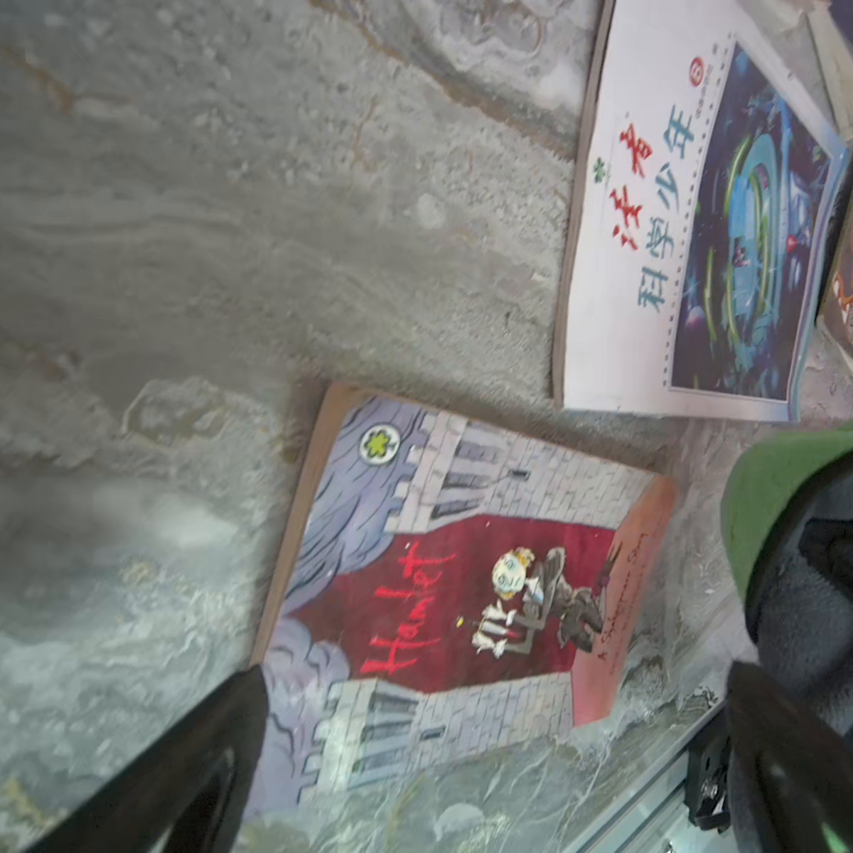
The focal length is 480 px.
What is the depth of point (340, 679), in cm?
16.4
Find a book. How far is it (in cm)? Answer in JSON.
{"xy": [471, 543], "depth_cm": 18.4}
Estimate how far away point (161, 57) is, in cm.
11.0
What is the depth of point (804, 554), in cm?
21.1
